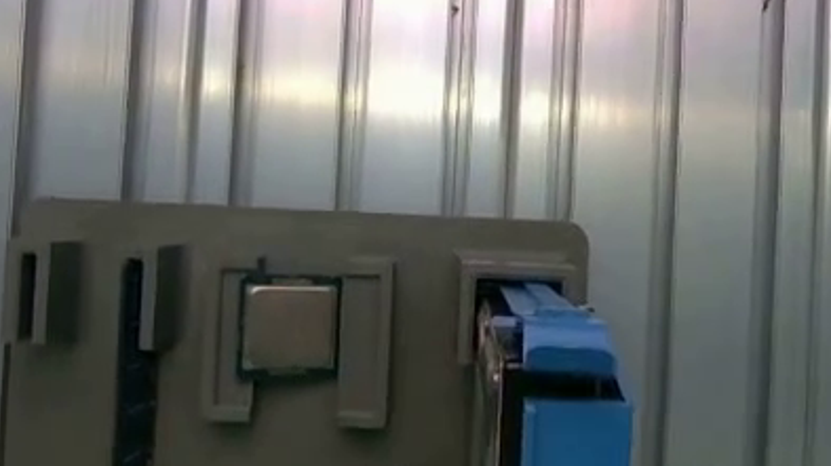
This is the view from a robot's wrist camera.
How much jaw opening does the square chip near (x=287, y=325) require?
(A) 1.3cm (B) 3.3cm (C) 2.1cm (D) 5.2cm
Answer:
(B) 3.3cm
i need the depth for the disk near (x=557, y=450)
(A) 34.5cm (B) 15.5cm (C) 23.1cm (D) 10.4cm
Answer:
(B) 15.5cm
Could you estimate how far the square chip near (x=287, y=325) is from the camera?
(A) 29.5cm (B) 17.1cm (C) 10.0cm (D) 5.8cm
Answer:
(A) 29.5cm
